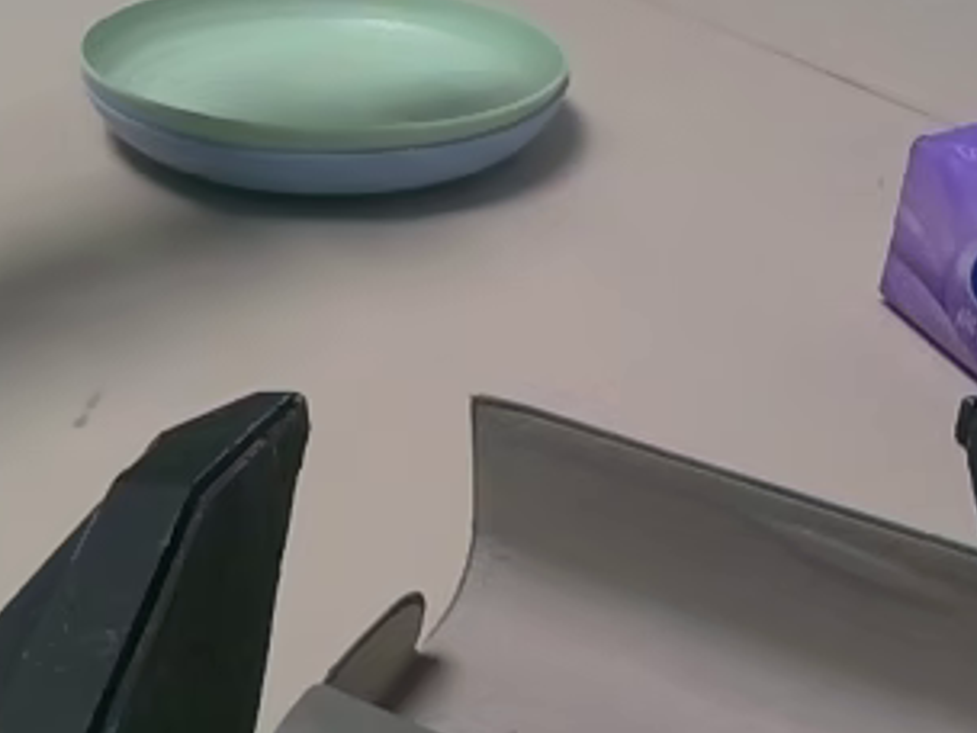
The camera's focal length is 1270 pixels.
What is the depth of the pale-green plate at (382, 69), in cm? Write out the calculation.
True size ≈ 18.3 cm
Edge pixels: (85, 69), (564, 69)
Size in pixels = 564 - 85 = 479 px
Depth = focal length × true size / size in pixels = 1270 × 18.3 / 479 = 48.5 cm
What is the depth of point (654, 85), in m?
0.57
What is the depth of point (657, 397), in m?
0.35
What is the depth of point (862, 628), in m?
0.25
